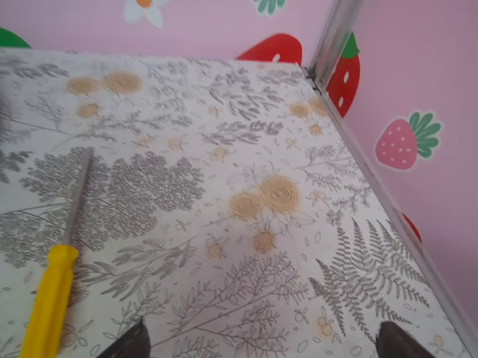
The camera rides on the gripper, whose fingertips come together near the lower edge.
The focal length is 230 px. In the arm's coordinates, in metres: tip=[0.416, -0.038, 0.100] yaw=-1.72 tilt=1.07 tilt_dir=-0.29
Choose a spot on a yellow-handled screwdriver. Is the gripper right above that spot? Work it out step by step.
Yellow-handled screwdriver: at (47, 307)
Where the gripper would land: (229, 356)
Gap right in the picture ≈ -0.121 m
Gap up in the picture ≈ 0.022 m
Picture right, in the arm's axes = (cos(yaw), sin(yaw)) = (cos(-1.72), sin(-1.72)) = (-0.149, -0.989)
Picture up, in the arm's axes = (-sin(yaw), cos(yaw)) = (0.989, -0.149)
Move = gap right × picture right + gap up × picture up = -0.121 × (-0.149, -0.989) + 0.022 × (0.989, -0.149) = (0.040, 0.116) m
Goal = tip + move = (0.416, -0.038) + (0.040, 0.116) = (0.456, 0.078) m
Length of the move = √(0.040² + 0.116²) = 0.123 m
Lined up (within 0.02 m)? 0.123 ≥ 0.02, so no
